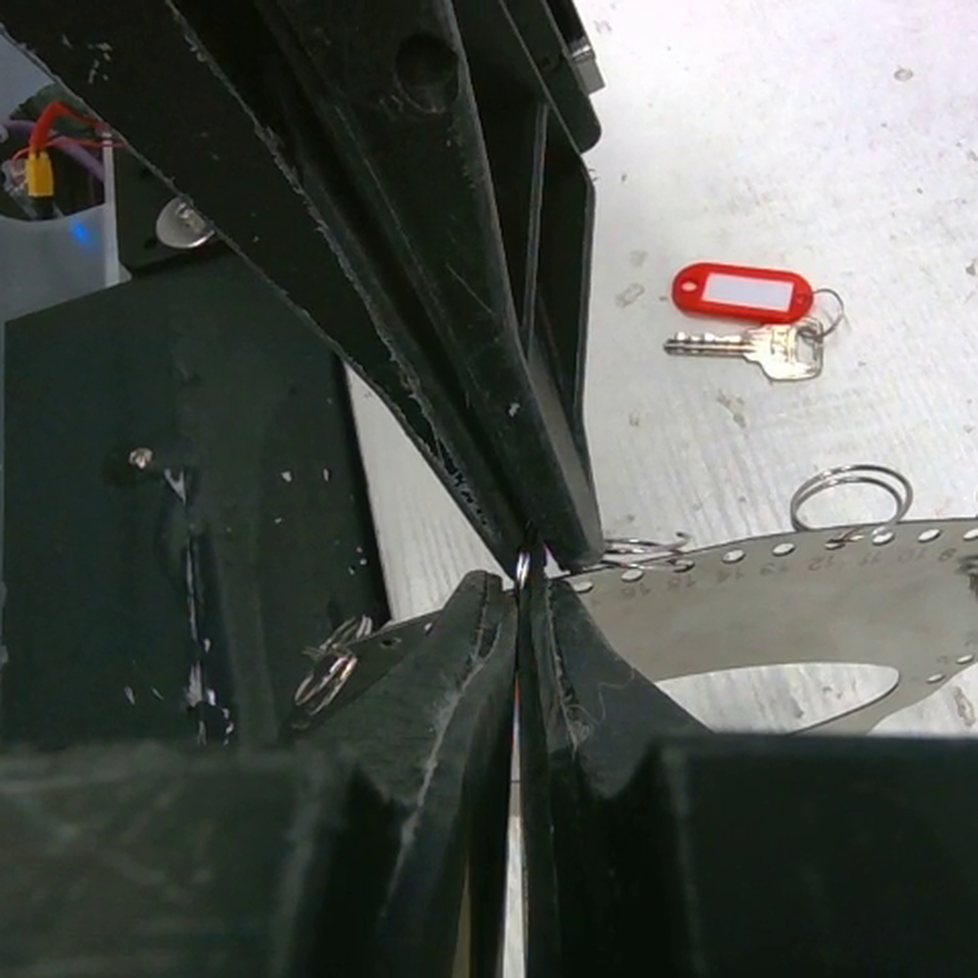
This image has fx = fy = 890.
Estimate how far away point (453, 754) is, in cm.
7.3
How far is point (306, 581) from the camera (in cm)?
29.8
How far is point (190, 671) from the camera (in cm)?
29.1
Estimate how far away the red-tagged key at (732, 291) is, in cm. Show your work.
Physical span ≈ 4.9 cm
Edges: (673, 284), (812, 302)
Span in pixels = √((812 − 673)² + (302 − 284)²) = 140 px
Distance from the camera = focal length × physical span ÷ span in pixels = 890 × 4.9 ÷ 140 = 31.1 cm
